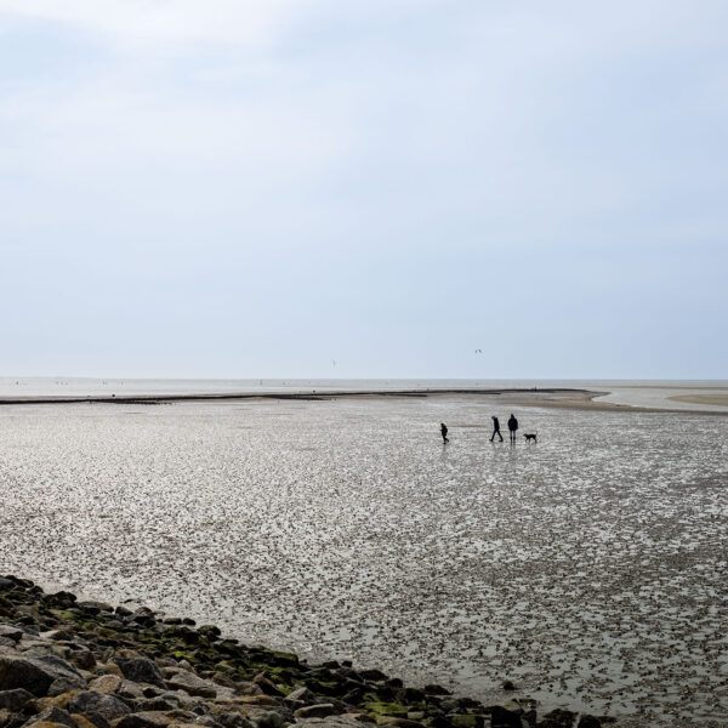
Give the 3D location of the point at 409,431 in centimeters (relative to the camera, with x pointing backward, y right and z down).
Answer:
(-6216, 379, 561)

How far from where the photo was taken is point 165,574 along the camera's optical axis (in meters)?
18.3

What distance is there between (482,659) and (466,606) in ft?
9.36

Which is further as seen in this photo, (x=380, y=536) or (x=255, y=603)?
(x=380, y=536)

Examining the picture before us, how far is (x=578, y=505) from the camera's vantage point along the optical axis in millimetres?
26906

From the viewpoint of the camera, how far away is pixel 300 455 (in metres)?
44.0

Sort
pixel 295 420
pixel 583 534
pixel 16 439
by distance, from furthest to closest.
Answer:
pixel 295 420
pixel 16 439
pixel 583 534

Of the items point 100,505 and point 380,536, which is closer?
point 380,536

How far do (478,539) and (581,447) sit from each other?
92.7 ft

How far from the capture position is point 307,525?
23.9m

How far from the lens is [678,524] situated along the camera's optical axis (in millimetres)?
23203

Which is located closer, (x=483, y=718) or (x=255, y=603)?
(x=483, y=718)

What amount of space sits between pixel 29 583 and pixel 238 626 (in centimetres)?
543

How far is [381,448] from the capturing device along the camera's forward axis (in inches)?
1892

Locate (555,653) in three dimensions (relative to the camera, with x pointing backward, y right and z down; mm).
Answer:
(-12906, 3308, 5009)

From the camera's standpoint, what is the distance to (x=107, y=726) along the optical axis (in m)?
7.98

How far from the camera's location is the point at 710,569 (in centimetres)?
1795

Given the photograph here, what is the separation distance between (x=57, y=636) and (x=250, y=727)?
5.08 metres

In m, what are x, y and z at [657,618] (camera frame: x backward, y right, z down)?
(-14.52, 5.70, 4.95)

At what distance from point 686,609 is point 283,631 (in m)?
8.05

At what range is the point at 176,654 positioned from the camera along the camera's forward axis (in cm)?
1234

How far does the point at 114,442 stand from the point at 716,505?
40.5 meters

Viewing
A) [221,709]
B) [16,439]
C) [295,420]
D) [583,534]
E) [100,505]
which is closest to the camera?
[221,709]
